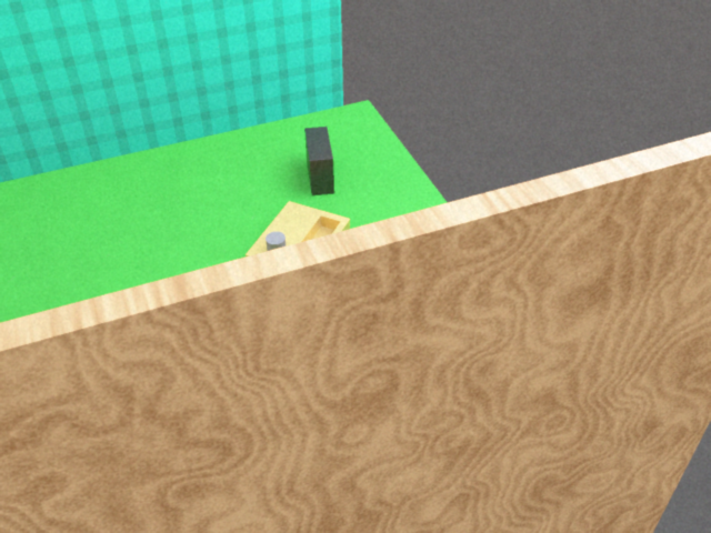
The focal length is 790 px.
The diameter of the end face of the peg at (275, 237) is 2.8 cm.
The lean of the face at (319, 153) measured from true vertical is 89°.
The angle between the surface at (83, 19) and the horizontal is 90°.
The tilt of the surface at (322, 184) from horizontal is 90°.
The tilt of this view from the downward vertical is 46°.
